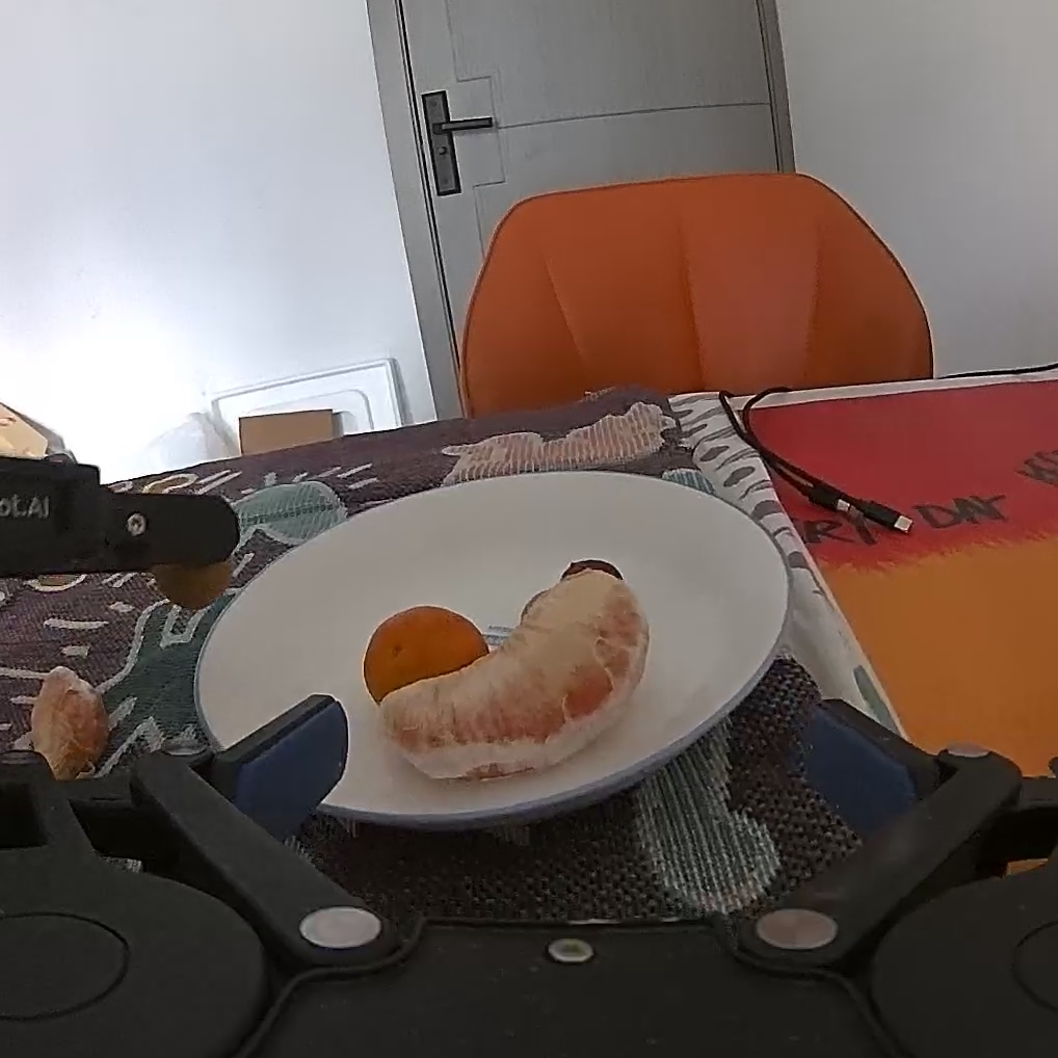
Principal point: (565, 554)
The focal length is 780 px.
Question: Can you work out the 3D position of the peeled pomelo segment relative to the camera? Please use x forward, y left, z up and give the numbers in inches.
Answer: (8.7, 0.4, -1.9)

